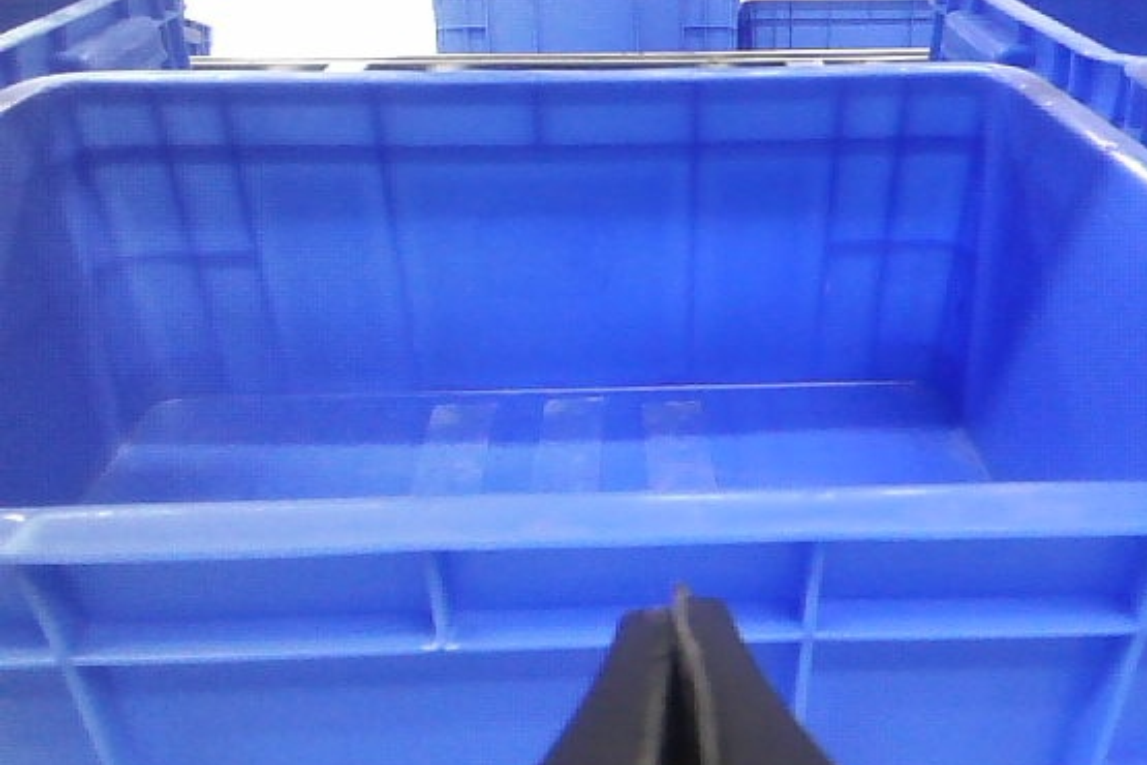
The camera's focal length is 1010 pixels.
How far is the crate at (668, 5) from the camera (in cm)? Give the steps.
True span: about 32.2 cm
Edge pixels: (435, 9), (737, 7)
Span in pixels = sqrt((737 - 435)^2 + (9 - 7)^2) = 302 px
Distance = focal length * true span / span in pixels = 1010 * 32.2 / 302 = 107.7 cm
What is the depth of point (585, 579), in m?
0.177
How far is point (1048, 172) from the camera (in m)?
0.378
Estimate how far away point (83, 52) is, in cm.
52.4
